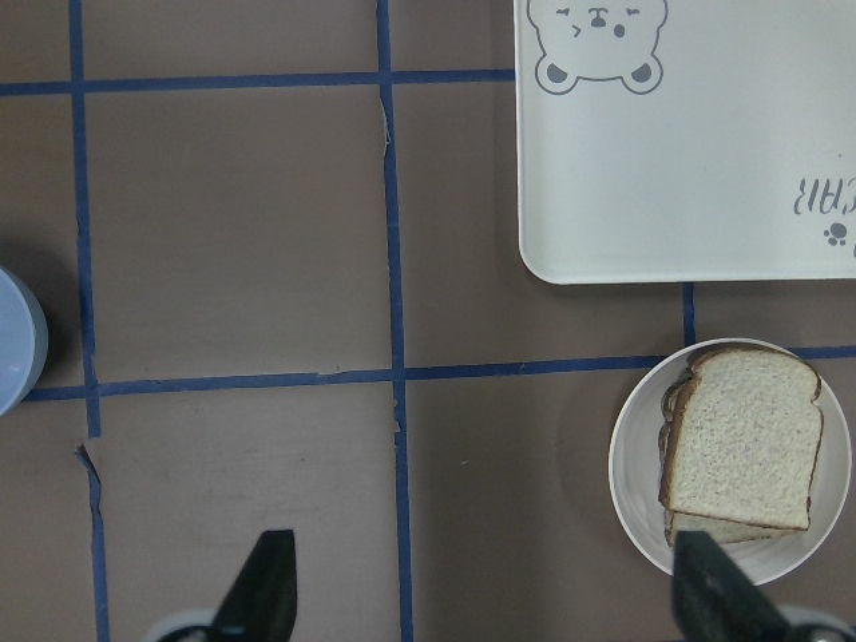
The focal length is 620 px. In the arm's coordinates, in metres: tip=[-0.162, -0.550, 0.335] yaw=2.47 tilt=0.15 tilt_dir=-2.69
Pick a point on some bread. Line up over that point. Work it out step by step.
Bread: at (744, 420)
Spot straight below the gripper: (424, 403)
Gap right in the picture ≈ 0.246 m
Gap up in the picture ≈ -0.015 m
Picture right, in the arm's axes = (cos(yaw), sin(yaw)) = (cos(2.47), sin(2.47)) = (-0.783, 0.622)
Picture up, in the arm's axes = (-sin(yaw), cos(yaw)) = (-0.622, -0.783)
Move = gap right · picture right + gap up · picture up = 0.246 · (-0.783, 0.622) + (-0.015) · (-0.622, -0.783) = (-0.183, 0.165) m
Goal = tip + move = (-0.162, -0.550) + (-0.183, 0.165) = (-0.345, -0.385) m
Length of the move = √((-0.183)² + 0.165²) = 0.246 m
Lined up before moving (within 0.02 m)? 0.246 ≥ 0.02, so no
